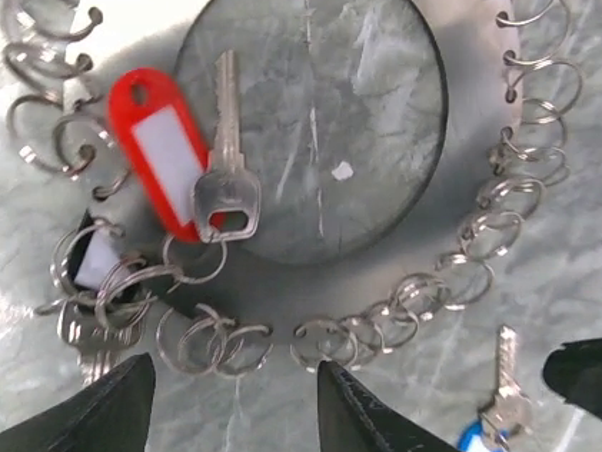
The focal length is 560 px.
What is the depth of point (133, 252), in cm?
16.6
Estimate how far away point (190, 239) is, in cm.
16.0
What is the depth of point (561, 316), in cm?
22.0
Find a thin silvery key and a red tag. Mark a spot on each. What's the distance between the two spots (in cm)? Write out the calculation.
Thin silvery key: at (226, 190), depth ≈ 16.5 cm
Red tag: at (153, 126), depth ≈ 14.7 cm
Gap across the image ≈ 2.3 cm
Depth gap = 16.5 - 14.7 = 1.8 cm
Total distance = √(gap across the image² + depth gap²) = √(2.3² + 1.8²) = 2.9 cm
